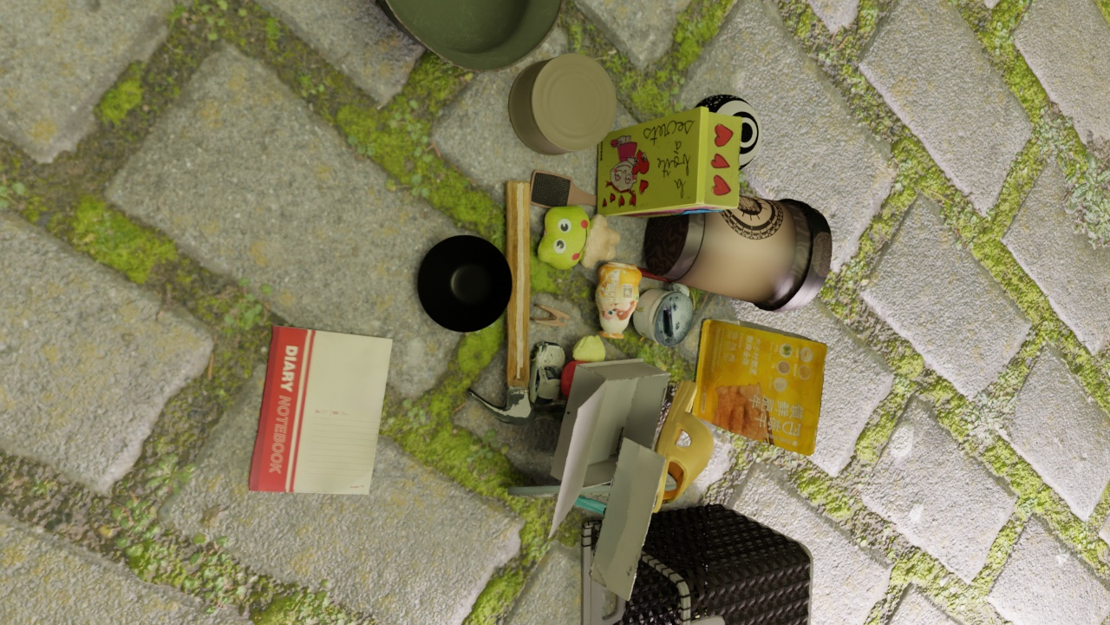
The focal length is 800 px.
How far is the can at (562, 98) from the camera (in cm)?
106.1
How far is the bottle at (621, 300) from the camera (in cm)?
114.3
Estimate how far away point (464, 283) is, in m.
1.012
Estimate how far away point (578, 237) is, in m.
1.089
